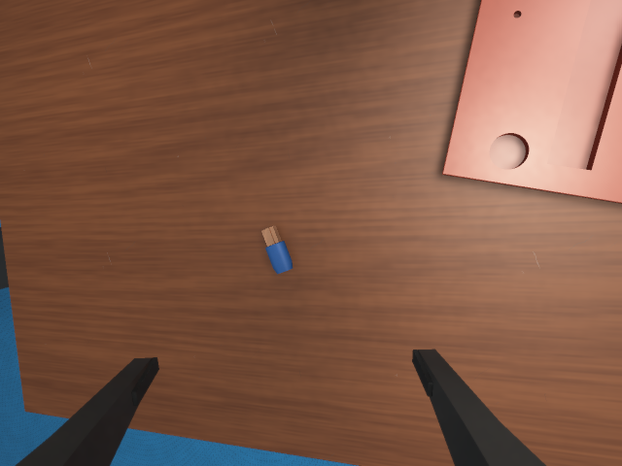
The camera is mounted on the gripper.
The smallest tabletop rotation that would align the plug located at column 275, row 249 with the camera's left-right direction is 68 deg.
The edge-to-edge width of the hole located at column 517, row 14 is 0.5 centimeters.
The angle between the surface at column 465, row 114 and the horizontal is 0 deg.
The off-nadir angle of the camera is 18 deg.
